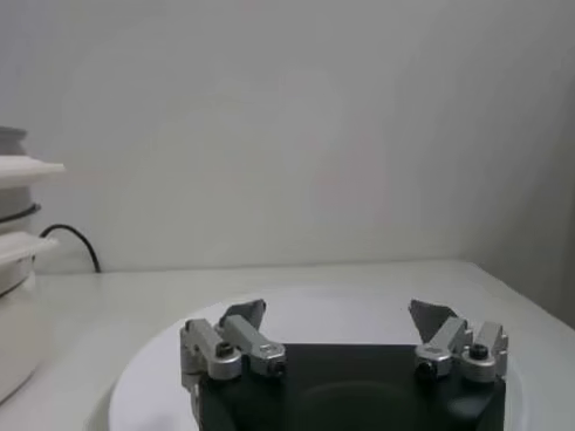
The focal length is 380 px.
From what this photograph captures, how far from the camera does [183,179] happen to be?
0.63m

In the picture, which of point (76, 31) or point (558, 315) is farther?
point (558, 315)

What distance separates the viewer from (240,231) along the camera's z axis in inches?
25.49

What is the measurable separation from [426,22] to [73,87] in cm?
55.1

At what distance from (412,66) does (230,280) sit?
1.444ft

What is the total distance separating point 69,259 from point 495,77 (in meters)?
0.76

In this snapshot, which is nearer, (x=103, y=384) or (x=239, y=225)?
(x=103, y=384)

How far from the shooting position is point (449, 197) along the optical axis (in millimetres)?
631

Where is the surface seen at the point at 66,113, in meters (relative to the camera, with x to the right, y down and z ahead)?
(-0.340, -0.158, 0.620)

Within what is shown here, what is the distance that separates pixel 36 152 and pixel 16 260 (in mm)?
404

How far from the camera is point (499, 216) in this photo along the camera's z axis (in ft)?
2.09

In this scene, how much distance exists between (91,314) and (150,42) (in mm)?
395

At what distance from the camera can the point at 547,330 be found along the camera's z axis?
0.39m

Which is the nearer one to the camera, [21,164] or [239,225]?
[21,164]

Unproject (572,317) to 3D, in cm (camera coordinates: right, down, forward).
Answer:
(53.7, 19.4, 67.4)

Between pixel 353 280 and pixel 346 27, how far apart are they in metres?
0.39

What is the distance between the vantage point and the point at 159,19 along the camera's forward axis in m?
0.58

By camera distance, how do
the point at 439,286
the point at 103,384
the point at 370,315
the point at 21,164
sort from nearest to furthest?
1. the point at 21,164
2. the point at 103,384
3. the point at 370,315
4. the point at 439,286

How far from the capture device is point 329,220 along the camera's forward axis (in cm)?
64.2

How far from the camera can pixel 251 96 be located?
1.980ft

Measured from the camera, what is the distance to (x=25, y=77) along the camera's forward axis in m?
0.61

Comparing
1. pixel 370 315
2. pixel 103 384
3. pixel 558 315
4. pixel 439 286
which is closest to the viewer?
pixel 103 384

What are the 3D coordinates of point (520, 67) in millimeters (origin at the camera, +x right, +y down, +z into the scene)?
(376, -239, 586)
